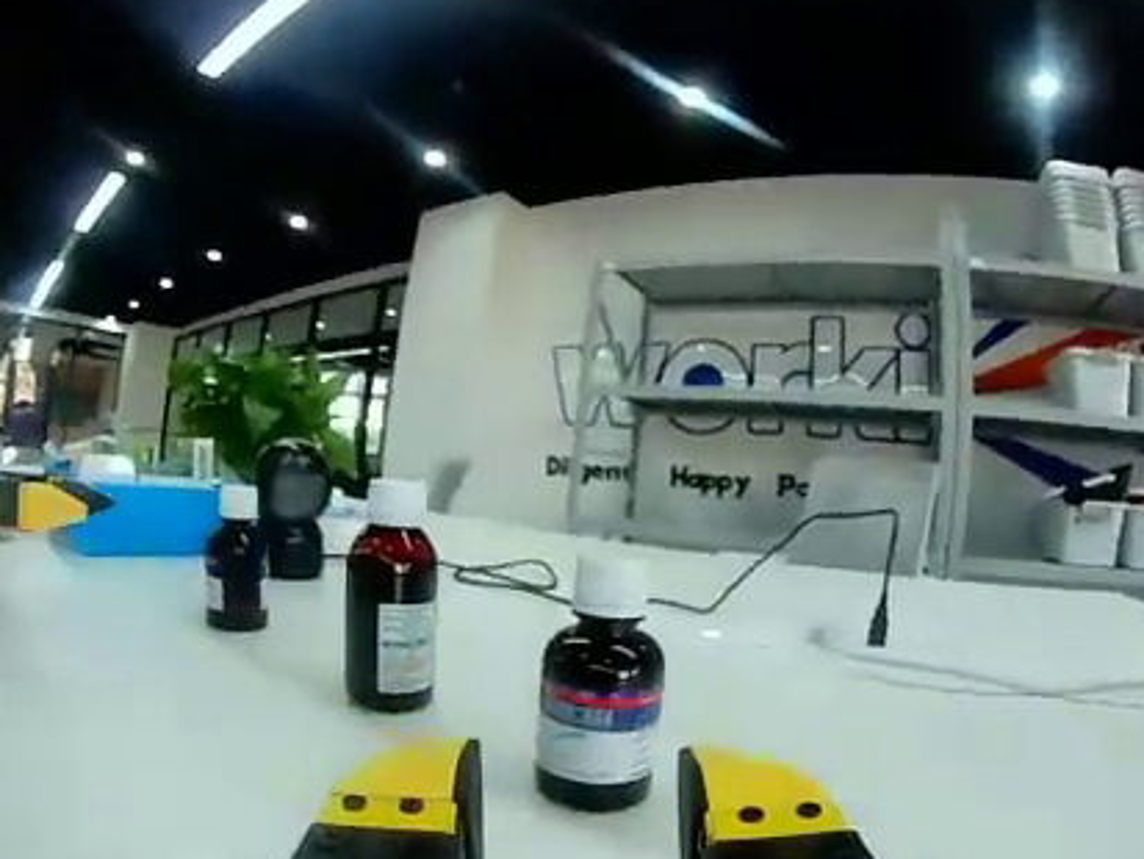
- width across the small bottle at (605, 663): 42 mm
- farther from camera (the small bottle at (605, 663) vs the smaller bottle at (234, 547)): the smaller bottle
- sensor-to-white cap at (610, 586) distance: 208 mm
